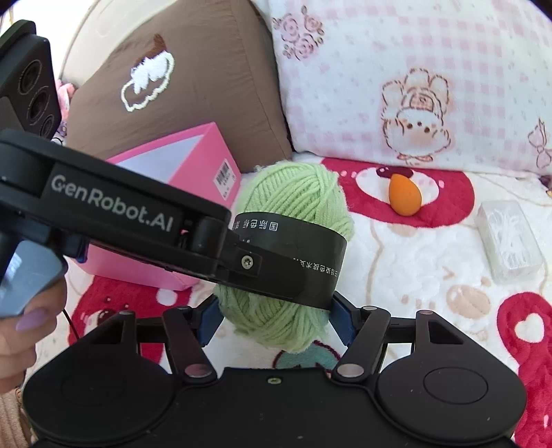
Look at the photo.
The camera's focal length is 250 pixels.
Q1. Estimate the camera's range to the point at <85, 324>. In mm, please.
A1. 294 millimeters.

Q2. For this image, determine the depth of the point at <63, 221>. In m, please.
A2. 0.044 meters.

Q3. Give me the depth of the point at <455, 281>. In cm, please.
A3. 19.9 centimeters.

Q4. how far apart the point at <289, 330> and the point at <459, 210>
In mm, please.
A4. 261 millimeters.

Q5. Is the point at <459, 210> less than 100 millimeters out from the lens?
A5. No.

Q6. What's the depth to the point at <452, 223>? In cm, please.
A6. 23.9 centimeters.

